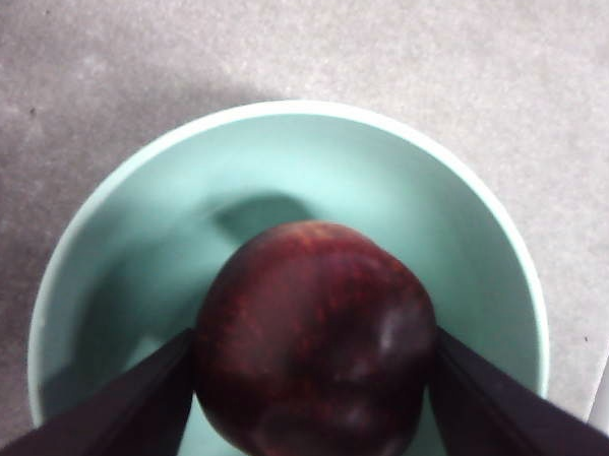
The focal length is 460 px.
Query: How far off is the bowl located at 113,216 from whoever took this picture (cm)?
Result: 11.5
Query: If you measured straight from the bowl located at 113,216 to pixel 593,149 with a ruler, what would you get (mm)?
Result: 173
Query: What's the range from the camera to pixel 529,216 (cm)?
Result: 17.4
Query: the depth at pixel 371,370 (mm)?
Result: 95
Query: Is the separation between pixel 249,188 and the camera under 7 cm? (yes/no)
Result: No
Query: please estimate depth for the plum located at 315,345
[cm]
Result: 9.5
